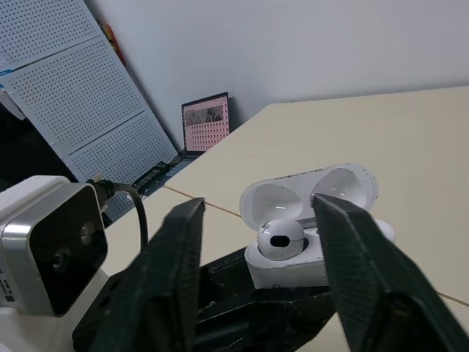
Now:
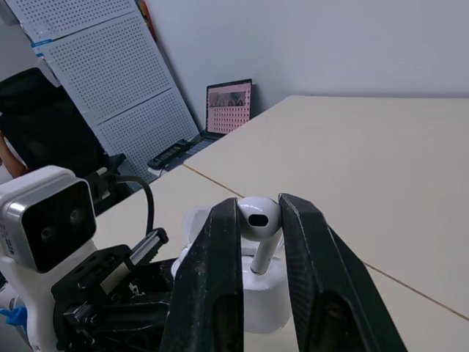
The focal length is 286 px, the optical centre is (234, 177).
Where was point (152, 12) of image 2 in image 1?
[118, 36]
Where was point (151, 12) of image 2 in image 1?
[117, 35]
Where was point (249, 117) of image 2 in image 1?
[229, 131]
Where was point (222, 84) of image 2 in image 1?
[197, 101]
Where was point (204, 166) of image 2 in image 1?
[186, 186]
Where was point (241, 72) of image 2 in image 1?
[216, 87]
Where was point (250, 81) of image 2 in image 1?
[226, 94]
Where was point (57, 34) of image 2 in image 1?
[17, 64]
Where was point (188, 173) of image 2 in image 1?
[171, 194]
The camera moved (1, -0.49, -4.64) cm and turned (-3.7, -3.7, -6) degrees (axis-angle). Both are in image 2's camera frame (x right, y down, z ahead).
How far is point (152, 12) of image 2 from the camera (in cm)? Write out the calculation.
In image 1: (118, 36)
Lens distortion: small
With the camera's turn undone = (118, 36) rotated by (3.7, 3.7, 6) degrees = (152, 5)
Parallax in y = 5 − 12 = -7 px, too small to triangulate
Estimated depth ≈ 125.2 cm
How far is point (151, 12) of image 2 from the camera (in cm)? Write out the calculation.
In image 1: (117, 35)
Lens distortion: small
With the camera's turn undone = (117, 35) rotated by (3.7, 3.7, 6) degrees = (151, 4)
Parallax in y = 4 − 12 = -8 px, too small to triangulate
Estimated depth ≈ 126.0 cm
